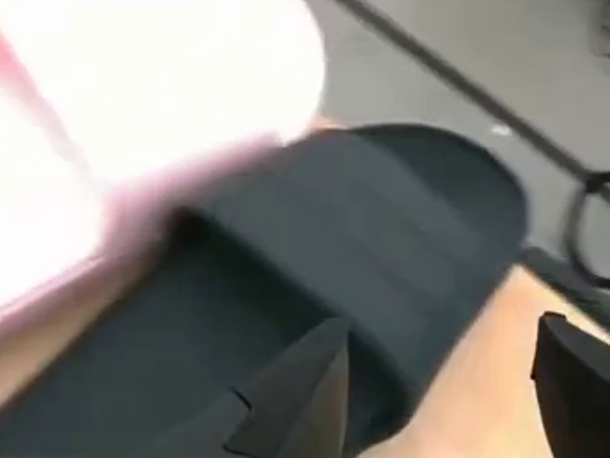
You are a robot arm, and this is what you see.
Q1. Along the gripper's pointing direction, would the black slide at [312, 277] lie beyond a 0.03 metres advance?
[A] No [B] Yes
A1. B

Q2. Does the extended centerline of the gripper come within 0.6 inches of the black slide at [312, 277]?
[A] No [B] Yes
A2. A

